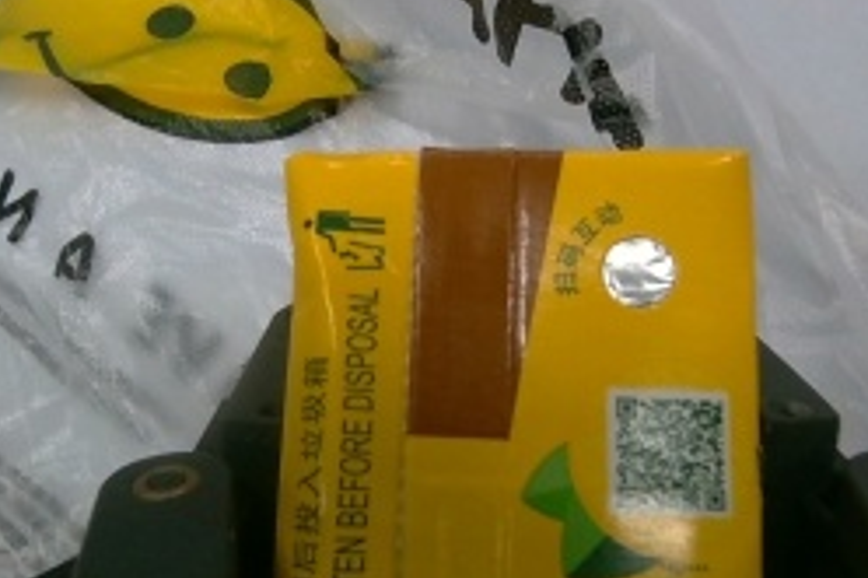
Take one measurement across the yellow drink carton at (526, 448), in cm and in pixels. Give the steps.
Real size ≈ 4.4 cm
Edge pixels: (281, 448), (761, 448)
Size in pixels = 761 − 281 = 480 px
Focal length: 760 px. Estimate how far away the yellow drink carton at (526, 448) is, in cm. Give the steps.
Depth = focal length × real size / size in pixels = 760 × 4.4 / 480 = 7.0 cm
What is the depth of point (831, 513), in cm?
7.4
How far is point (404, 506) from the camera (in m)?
0.070
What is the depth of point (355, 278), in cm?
7.3
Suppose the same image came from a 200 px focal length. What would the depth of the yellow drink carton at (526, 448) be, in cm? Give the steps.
Depth = focal length × real size / size in pixels = 200 × 4.4 / 480 = 1.8 cm
